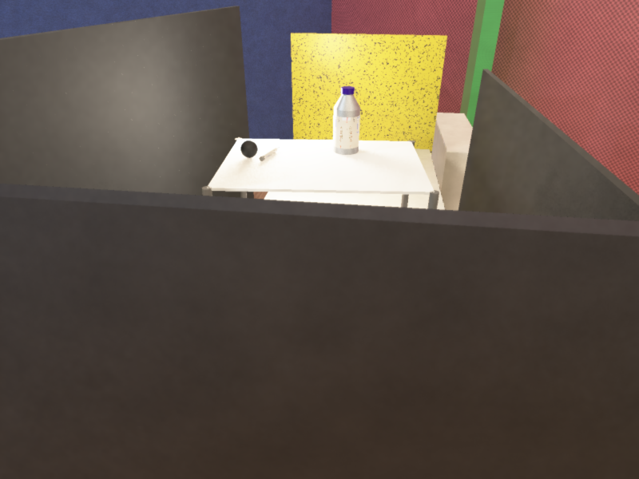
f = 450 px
Could you estimate how far the bottle at [347, 123] is from the camera?
A. 417 cm
B. 205 cm
C. 101 cm
Answer: C.
Work out whether the ball at [248, 148] or the point at [311, 289] is the more distant one.
A. the ball at [248, 148]
B. the point at [311, 289]
Answer: A.
how far away is the point at [334, 163] from the camera in this shot
A. 99 cm
B. 54 cm
C. 16 cm
D. 29 cm
Answer: A.
Which is farther out, the point at [365, 87] or the point at [315, 233]?
A. the point at [315, 233]
B. the point at [365, 87]
Answer: B.
Seen from the camera, which is farther off, the point at [406, 149] or the point at [375, 137]?
A. the point at [406, 149]
B. the point at [375, 137]
Answer: B.
Report the depth value at the point at [120, 167].
A. 49 cm
B. 11 cm
C. 106 cm
D. 23 cm
Answer: C.
Give the 3D distance separating the point at [406, 149] and the ball at [248, 148].
A. 17 cm
B. 38 cm
Answer: B.
